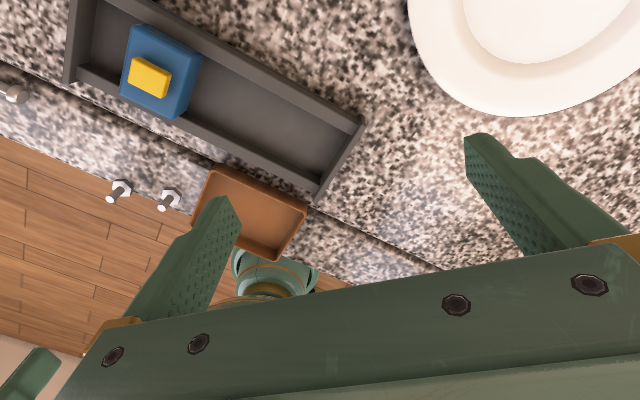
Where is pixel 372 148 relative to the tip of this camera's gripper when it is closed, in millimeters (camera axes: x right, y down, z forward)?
(52, -54, 230)

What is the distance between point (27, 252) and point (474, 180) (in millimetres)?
2325

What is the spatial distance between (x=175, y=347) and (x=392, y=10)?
0.335 meters

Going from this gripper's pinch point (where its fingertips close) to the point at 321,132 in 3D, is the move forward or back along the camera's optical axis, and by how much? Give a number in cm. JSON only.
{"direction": "forward", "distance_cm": 21.1}

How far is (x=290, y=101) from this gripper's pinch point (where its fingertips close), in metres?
0.204

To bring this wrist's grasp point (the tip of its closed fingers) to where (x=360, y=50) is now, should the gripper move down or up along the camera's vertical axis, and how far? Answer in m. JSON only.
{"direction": "up", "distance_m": 0.145}

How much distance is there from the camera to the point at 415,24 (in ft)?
0.973

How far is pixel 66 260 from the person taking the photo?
69.45 inches

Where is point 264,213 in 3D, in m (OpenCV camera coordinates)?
(-0.075, 0.018, 0.435)

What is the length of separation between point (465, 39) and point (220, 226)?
29.6cm

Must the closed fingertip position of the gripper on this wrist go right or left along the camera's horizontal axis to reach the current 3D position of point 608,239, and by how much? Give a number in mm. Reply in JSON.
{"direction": "right", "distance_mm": 54}

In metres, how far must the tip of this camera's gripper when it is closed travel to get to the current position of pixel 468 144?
0.057

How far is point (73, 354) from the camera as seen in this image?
2254mm

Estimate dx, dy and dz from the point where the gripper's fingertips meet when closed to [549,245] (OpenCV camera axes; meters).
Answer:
(0.049, 0.019, -0.069)

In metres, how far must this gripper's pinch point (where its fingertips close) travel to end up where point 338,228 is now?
0.301

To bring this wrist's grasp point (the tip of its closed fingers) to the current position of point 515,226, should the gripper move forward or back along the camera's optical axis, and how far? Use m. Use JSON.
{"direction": "back", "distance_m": 0.050}

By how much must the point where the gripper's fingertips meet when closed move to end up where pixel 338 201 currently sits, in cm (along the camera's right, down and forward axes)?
(1.4, 0.9, 27.2)

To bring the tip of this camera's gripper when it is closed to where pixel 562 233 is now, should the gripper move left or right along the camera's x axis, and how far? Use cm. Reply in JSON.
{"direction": "right", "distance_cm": 4.9}

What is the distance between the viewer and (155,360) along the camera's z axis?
0.213 ft

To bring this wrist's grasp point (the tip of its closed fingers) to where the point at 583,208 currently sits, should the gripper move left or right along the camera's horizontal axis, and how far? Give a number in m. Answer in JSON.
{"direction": "right", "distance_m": 0.057}
